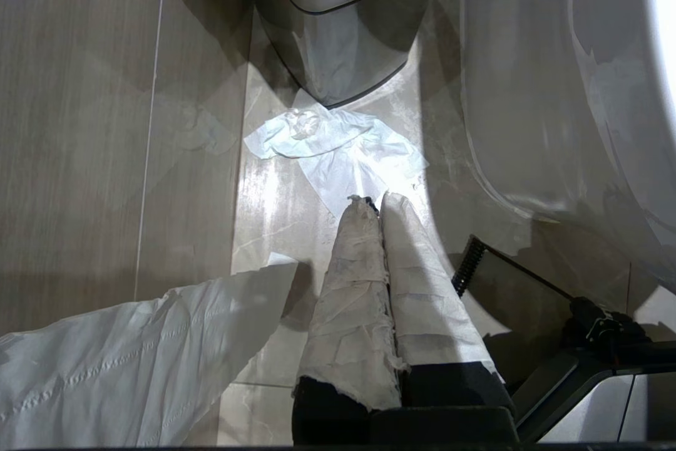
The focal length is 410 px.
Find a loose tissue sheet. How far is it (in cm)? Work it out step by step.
Pixel: (339, 147)
Opposite edges: (312, 185), (364, 114)
Size in the image = √((364 - 312)² + (185 - 114)²) = 88 px
True size ≈ 13.3 cm
Depth = focal length × true size / size in the image = 410 × 13.3 / 88 = 62.0 cm
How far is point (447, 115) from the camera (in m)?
0.625
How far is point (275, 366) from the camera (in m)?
0.621
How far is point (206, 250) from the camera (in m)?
0.514
